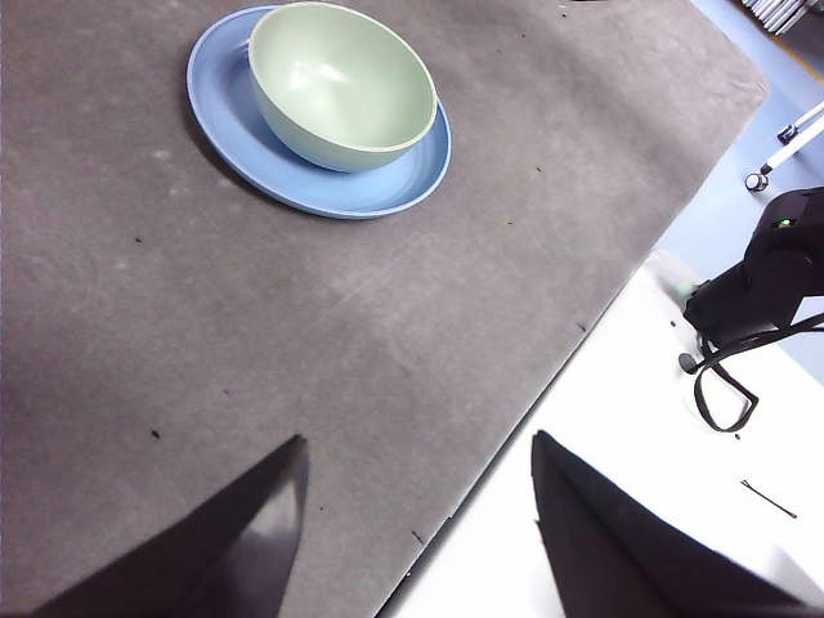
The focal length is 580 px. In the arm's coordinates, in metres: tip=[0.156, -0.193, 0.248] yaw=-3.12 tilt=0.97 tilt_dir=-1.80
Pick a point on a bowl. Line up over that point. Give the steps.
Bowl: at (343, 83)
Where the gripper would land: (275, 592)
Offset right in the picture ≈ 0.003 m
Offset up in the picture ≈ 0.375 m
Picture right, in the arm's axes = (cos(yaw), sin(yaw)) = (cos(-3.12), sin(-3.12)) = (-1.000, -0.022)
Picture up, in the arm's axes = (-sin(yaw), cos(yaw)) = (0.022, -1.000)
Move = offset right × picture right + offset up × picture up = 0.003 × (-1.000, -0.022) + 0.375 × (0.022, -1.000) = (0.005, -0.375) m
Target = tip + move = (0.156, -0.193) + (0.005, -0.375) = (0.161, -0.568) m
Distance to move = √(0.005² + (-0.375)²) = 0.375 m
Lined up before the move (within 0.02 m)? 0.375 ≥ 0.02, so no
